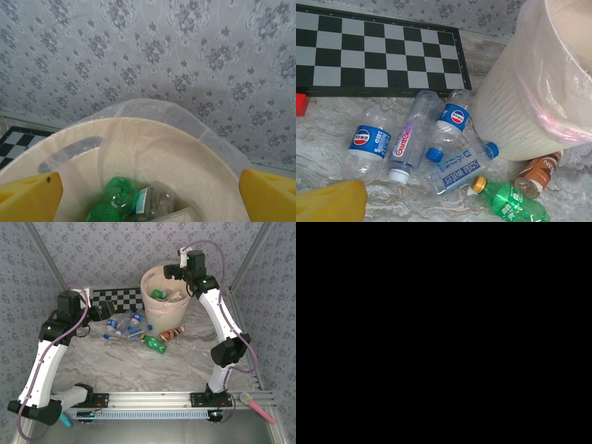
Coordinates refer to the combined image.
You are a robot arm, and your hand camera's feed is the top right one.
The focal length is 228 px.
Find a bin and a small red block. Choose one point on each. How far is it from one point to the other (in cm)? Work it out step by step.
Bin: pixel (518, 113), depth ≈ 37.0 cm
Small red block: pixel (297, 104), depth ≈ 36.6 cm
Gap across the image ≈ 36.2 cm
Depth gap = 37.0 − 36.6 = 0.4 cm
Straight-line distance = √(gap across the image² + depth gap²) = √(36.2² + 0.4²) = 36.2 cm
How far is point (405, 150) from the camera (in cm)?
38.2
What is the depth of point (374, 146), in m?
0.361
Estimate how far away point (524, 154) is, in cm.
45.6
